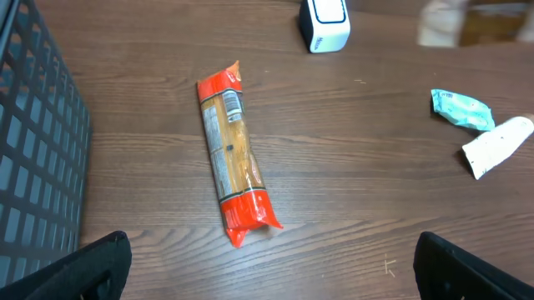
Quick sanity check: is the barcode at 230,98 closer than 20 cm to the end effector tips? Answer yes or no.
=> no
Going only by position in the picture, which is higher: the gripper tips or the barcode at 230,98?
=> the barcode at 230,98
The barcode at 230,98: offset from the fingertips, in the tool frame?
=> 6.3 cm to the left, 5.0 cm down and 37.6 cm forward
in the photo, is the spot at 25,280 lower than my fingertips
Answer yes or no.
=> yes
